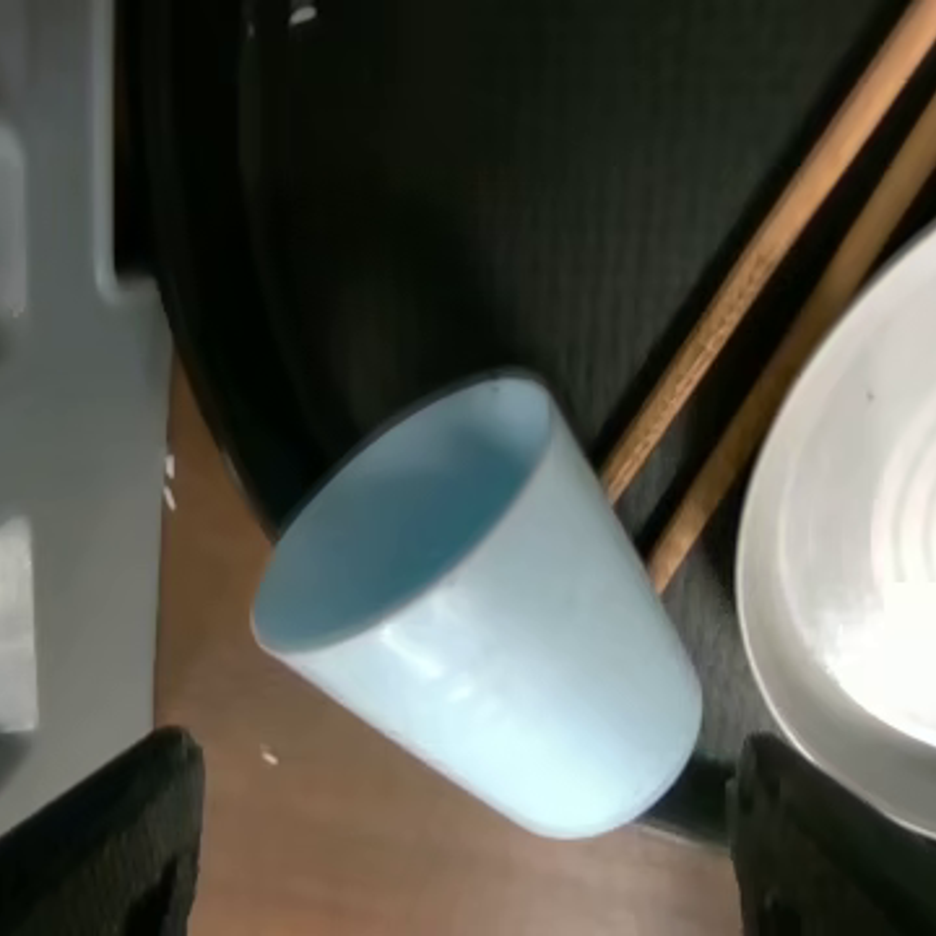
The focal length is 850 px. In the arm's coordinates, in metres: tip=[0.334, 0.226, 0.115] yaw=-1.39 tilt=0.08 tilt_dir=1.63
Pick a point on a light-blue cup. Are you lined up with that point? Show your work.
Light-blue cup: pixel (482, 612)
Spot straight below the gripper: (484, 557)
Offset right in the image ≈ 0.000 m
Offset up in the image ≈ -0.010 m
Image right, in the arm's axes = (cos(yaw), sin(yaw)) = (cos(-1.39), sin(-1.39)) = (0.180, -0.984)
Image up, in the arm's axes = (-sin(yaw), cos(yaw)) = (0.984, 0.180)
Move = offset right × image right + offset up × image up = 0.000 × (0.180, -0.984) + (-0.010) × (0.984, 0.180) = (-0.010, -0.002) m
New position = tip + move = (0.334, 0.226) + (-0.010, -0.002) = (0.324, 0.224) m
Distance to move = √((-0.010)² + (-0.002)²) = 0.010 m
Lined up (within 0.02 m)? 0.010 < 0.02, so yes
